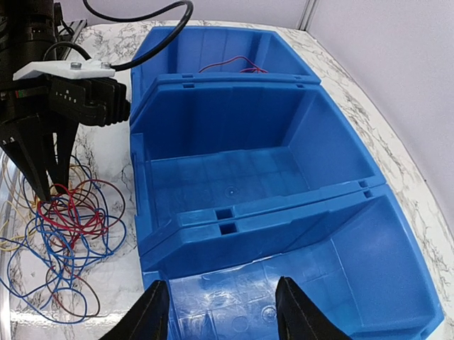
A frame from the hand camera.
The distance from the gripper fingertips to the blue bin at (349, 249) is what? 0.220 m
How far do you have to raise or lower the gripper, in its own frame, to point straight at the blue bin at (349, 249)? down: 0.107 m
